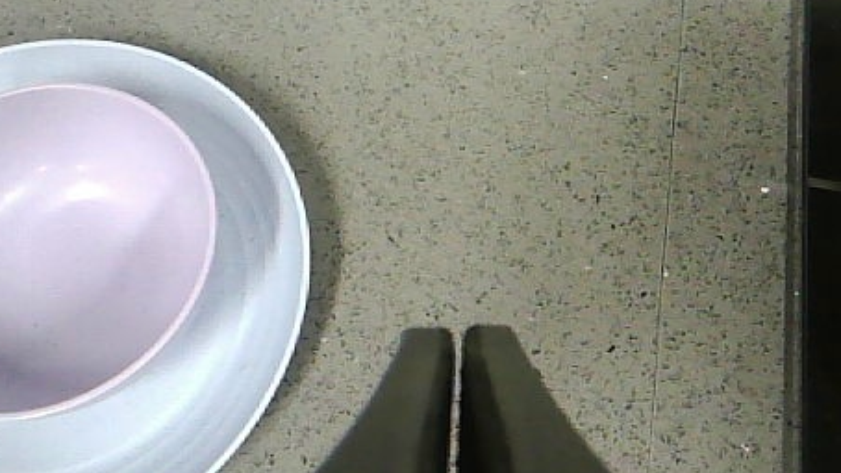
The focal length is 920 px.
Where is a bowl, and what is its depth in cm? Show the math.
Position in the image: (43, 230)
Edges: (42, 86), (42, 414)
Apparent span = 414 − 86 = 328 px
Physical span ≈ 13.1 cm
Depth = focal length × physical span ÷ apparent span = 920 × 13.1 ÷ 328 = 36.7 cm
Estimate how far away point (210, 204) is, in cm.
35.0
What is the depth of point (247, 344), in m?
0.372
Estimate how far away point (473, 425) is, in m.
0.098
